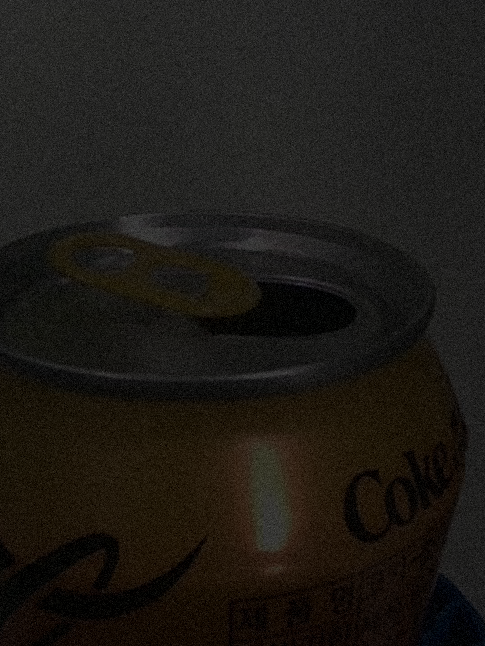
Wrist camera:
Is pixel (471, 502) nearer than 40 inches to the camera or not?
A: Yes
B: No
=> A
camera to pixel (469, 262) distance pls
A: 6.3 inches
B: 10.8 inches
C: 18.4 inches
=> C
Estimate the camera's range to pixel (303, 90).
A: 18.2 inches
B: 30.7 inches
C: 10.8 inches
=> A
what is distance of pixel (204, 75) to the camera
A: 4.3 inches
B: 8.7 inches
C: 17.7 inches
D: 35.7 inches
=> C
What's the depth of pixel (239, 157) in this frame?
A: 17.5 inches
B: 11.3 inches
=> A
